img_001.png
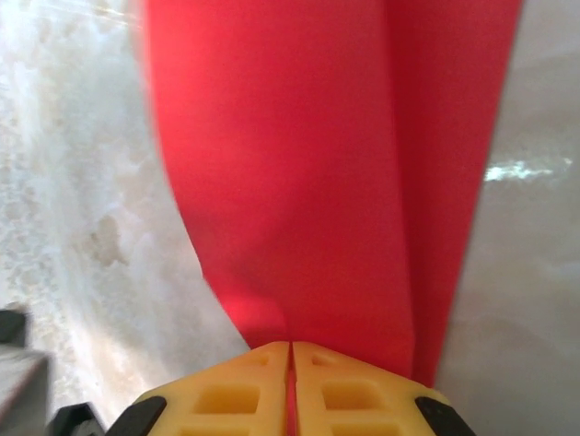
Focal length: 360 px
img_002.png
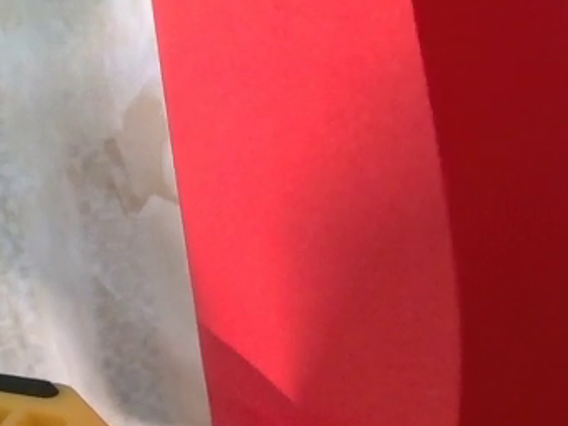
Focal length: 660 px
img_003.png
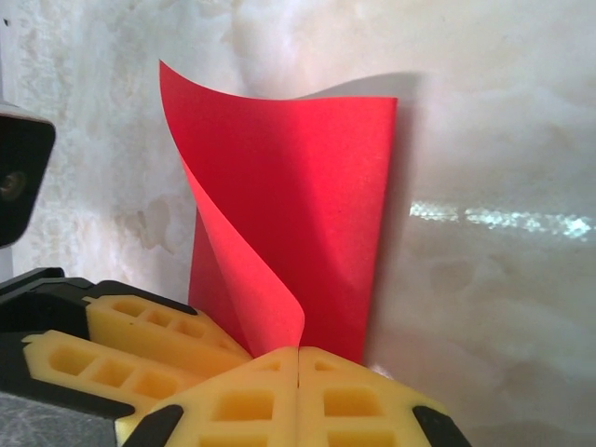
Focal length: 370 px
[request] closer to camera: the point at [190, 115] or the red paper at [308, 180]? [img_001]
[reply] the red paper at [308, 180]
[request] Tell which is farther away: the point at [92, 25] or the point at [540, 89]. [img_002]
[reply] the point at [92, 25]
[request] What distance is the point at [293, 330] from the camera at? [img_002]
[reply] roughly 8.0 centimetres
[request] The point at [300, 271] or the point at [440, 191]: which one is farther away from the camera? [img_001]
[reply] the point at [300, 271]
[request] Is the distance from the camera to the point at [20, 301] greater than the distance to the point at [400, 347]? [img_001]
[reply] yes
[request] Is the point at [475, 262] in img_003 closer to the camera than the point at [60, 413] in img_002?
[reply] yes
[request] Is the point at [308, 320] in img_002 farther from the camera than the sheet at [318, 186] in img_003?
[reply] no
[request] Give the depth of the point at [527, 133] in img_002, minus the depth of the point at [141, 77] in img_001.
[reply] -6.8 centimetres
